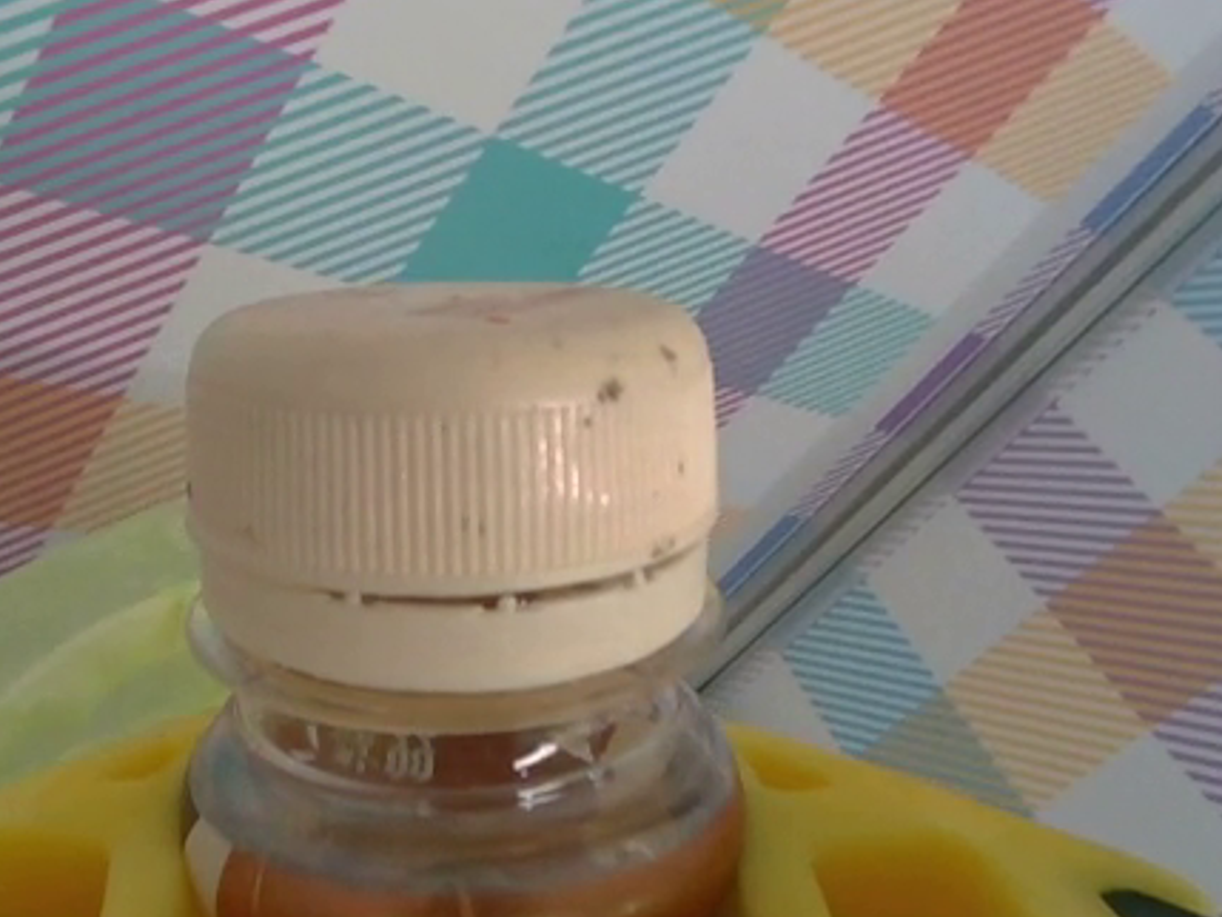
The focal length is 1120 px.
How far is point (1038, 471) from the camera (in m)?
0.699
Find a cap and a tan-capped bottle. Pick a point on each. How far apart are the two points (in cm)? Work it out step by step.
Cap: pixel (454, 479), depth ~ 6.5 cm
Tan-capped bottle: pixel (465, 798), depth ~ 6.9 cm
Gap in the image plane ~ 2.0 cm
Depth gap = 6.9 - 6.5 = 0.4 cm
Total distance = sqrt(gap in the image plane**2 + depth gap**2) = sqrt(2.0**2 + 0.4**2) = 2.0 cm
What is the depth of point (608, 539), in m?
0.068
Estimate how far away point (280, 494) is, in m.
0.069
